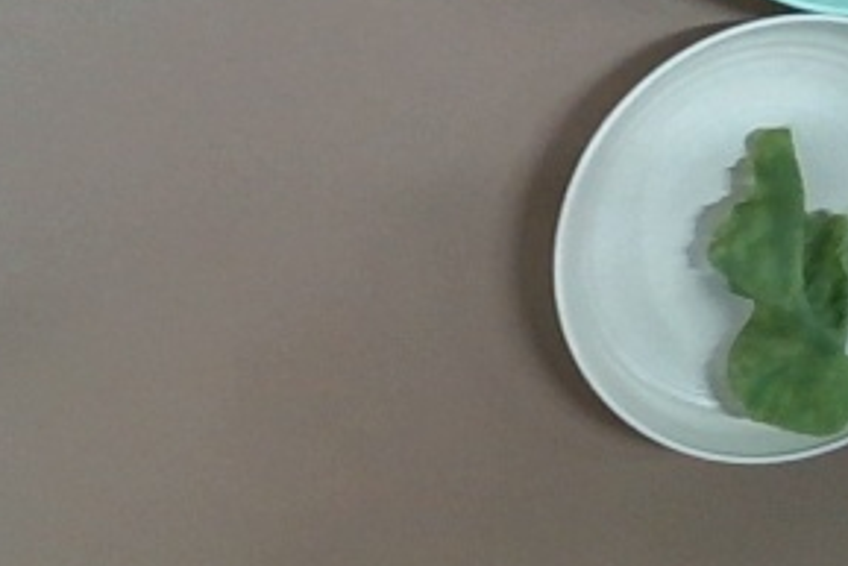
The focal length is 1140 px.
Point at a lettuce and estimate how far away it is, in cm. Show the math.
Location: (793, 324)
Edge pixels: (778, 127), (791, 429)
Size in the image = sqrt((791 - 778)^2 + (429 - 127)^2) = 302 px
Physical size: about 13.6 cm
Distance from the camera = focal length * physical size / size in the image = 1140 * 13.6 / 302 = 51.3 cm
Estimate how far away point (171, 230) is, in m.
0.474
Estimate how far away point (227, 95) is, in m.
0.461
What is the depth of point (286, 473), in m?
0.510
